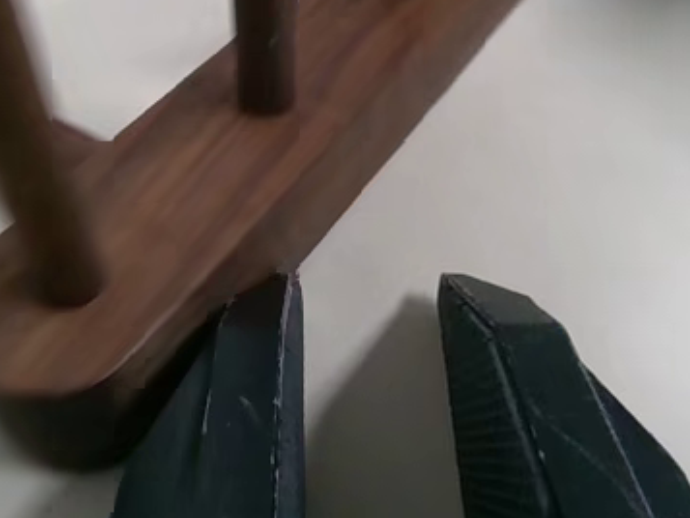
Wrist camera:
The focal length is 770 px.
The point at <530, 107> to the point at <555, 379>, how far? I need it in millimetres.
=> 76 millimetres
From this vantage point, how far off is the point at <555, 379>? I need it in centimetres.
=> 7.4 centimetres
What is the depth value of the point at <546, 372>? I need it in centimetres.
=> 7.5 centimetres
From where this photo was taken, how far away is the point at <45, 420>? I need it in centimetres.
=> 8.0 centimetres
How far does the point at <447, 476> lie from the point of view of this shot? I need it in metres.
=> 0.094 metres
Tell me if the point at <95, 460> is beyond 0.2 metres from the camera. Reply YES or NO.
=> NO
